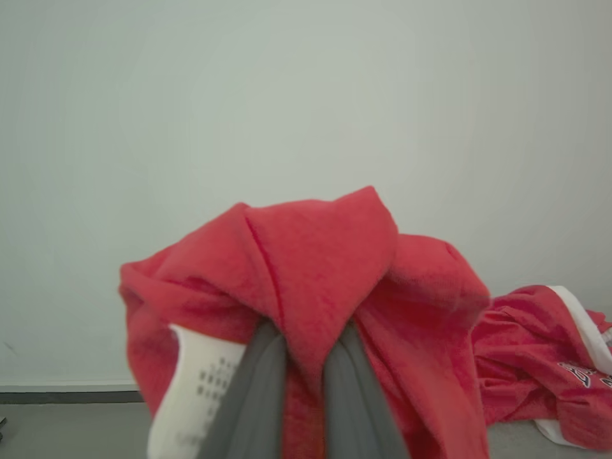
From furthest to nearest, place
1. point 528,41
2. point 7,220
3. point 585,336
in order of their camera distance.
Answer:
point 7,220 > point 528,41 > point 585,336

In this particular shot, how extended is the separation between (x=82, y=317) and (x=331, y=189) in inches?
25.62

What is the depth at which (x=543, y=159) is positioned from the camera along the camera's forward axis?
22.87 inches

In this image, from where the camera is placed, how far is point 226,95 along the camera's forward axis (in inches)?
22.86

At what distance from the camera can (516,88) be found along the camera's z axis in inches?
21.78

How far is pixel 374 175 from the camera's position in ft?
1.988

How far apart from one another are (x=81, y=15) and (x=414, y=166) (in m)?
0.648

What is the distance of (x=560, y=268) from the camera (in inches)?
25.12

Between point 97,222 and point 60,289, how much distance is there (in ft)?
0.656

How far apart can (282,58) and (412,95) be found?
0.776 feet

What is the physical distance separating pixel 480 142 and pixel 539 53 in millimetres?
169

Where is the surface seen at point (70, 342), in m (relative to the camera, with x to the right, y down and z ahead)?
(-0.579, 0.277, 0.731)

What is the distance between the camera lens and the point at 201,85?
57.7cm

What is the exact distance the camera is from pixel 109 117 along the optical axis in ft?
1.957

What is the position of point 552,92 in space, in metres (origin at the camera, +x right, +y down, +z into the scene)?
(0.439, -0.245, 0.551)

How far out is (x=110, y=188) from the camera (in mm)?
631

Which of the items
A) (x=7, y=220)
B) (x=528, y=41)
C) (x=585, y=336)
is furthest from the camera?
(x=7, y=220)

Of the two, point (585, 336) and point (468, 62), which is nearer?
point (585, 336)

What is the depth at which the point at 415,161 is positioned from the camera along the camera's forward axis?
0.596 m

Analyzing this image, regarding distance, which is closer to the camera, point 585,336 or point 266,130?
point 585,336

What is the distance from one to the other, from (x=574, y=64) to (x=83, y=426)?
1.285m

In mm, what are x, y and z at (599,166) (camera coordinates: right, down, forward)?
(563, -122, 578)
